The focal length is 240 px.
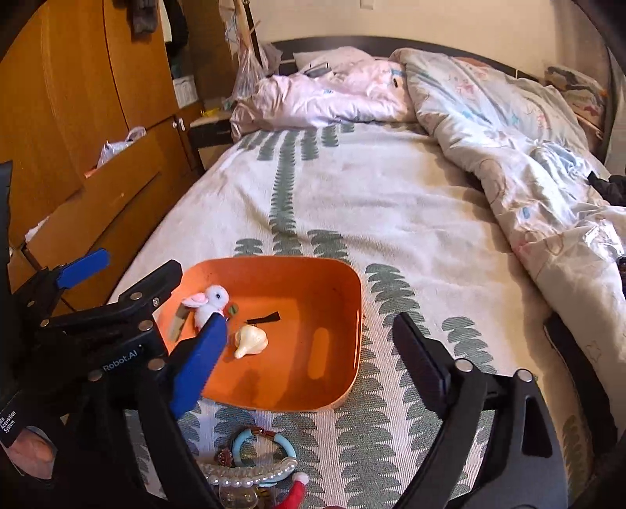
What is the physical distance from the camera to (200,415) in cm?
19.5

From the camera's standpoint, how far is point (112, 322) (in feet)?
0.264

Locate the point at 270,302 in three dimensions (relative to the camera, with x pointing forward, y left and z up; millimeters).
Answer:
(286, 46, -61)

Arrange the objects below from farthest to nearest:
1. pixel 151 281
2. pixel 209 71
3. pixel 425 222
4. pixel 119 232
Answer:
pixel 209 71
pixel 119 232
pixel 425 222
pixel 151 281

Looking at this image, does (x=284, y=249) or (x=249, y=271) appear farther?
(x=284, y=249)

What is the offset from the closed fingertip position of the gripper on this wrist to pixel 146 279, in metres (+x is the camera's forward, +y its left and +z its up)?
(-0.015, 0.093, 0.021)

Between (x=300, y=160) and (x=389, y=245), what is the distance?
0.376 m

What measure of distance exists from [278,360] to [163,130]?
59.52 inches

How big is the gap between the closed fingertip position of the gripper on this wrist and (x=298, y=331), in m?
0.137

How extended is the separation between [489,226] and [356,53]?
1.151 metres

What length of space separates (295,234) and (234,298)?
0.132 meters

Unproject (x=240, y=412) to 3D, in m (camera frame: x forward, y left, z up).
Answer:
(0.200, 0.069, -0.164)

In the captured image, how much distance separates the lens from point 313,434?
0.563 ft

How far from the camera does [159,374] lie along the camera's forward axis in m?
0.061

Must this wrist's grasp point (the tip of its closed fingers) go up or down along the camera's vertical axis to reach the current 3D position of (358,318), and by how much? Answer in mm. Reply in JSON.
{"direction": "down", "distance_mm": 22}

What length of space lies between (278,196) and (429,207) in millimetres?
289

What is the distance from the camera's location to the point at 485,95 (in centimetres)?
66.4

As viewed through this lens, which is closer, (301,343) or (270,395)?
(270,395)

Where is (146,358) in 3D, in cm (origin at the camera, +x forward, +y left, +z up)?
(7.9, 6.9, -4.5)

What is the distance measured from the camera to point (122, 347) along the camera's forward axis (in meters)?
0.068

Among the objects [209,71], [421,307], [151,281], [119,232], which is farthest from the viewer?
[209,71]

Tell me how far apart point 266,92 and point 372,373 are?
91.6 centimetres

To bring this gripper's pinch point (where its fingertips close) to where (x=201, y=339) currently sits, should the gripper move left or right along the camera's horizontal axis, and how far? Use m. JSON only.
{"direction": "left", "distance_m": 0.044}

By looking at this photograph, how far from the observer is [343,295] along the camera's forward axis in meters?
0.251

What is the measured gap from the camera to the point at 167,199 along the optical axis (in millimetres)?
1139

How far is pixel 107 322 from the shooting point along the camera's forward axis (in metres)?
0.079

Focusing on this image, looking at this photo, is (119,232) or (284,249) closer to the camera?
(284,249)
